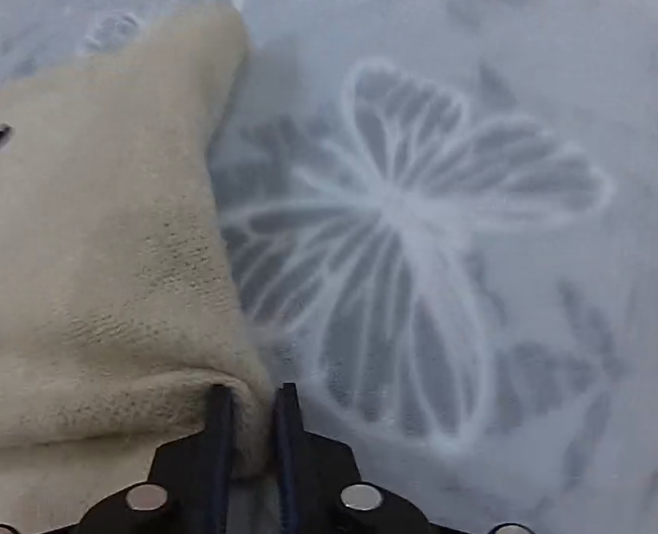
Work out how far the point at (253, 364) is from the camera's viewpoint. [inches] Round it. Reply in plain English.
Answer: 4 inches.
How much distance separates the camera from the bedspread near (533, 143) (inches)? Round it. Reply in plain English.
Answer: The camera is 6 inches from the bedspread near (533, 143).
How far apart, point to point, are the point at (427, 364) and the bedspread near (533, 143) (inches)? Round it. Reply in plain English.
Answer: approx 3 inches
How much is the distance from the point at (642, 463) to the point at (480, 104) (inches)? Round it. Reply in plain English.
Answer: It's about 5 inches.
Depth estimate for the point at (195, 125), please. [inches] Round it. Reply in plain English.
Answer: Estimated at 6 inches.
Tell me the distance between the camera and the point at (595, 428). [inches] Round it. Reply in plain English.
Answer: 4 inches or so.
